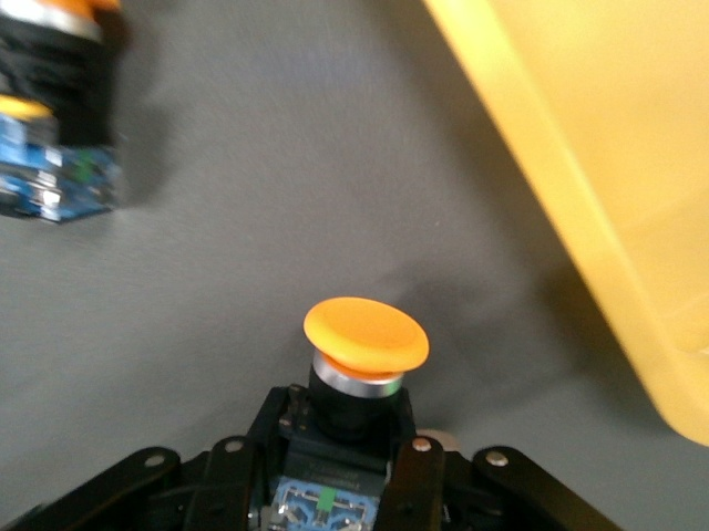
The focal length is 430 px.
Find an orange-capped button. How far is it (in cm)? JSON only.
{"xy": [366, 334], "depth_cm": 13.3}
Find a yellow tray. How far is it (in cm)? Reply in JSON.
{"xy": [592, 87], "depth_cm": 15.3}
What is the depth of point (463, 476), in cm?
11.0
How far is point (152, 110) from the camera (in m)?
0.159
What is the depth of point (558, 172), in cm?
13.2
